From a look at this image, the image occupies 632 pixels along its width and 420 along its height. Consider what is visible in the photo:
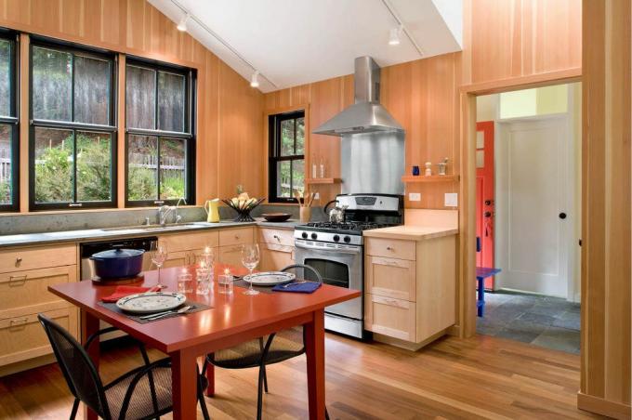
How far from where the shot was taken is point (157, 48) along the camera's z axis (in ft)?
14.7

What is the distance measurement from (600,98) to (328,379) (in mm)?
2390

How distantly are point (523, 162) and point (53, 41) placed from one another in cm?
517

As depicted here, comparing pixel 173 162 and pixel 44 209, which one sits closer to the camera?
pixel 44 209

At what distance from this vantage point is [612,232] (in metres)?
2.51

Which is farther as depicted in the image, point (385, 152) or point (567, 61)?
point (385, 152)

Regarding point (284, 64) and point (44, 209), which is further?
point (284, 64)

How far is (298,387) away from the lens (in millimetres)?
2924

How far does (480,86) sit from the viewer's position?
3.72 m

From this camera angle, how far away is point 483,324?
4.25 m

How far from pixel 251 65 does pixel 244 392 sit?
3.56m

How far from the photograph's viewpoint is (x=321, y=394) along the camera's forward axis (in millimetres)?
2016

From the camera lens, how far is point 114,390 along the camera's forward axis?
1.87 metres

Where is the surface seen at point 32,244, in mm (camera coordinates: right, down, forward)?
(-1964, 242, 3129)

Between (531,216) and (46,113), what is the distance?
208 inches

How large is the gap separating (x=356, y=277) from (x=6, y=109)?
125 inches

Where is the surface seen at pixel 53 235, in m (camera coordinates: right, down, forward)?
(-2.01, 0.20, 3.46)

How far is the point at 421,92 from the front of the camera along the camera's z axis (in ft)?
13.5

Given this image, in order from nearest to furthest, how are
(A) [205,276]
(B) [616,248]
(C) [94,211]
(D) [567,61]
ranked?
1. (A) [205,276]
2. (B) [616,248]
3. (D) [567,61]
4. (C) [94,211]

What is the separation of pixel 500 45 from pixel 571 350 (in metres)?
2.50

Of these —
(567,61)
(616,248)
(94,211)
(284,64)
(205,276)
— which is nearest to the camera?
(205,276)

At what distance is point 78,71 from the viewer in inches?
159

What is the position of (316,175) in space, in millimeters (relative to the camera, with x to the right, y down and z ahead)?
(5, -383, 4961)
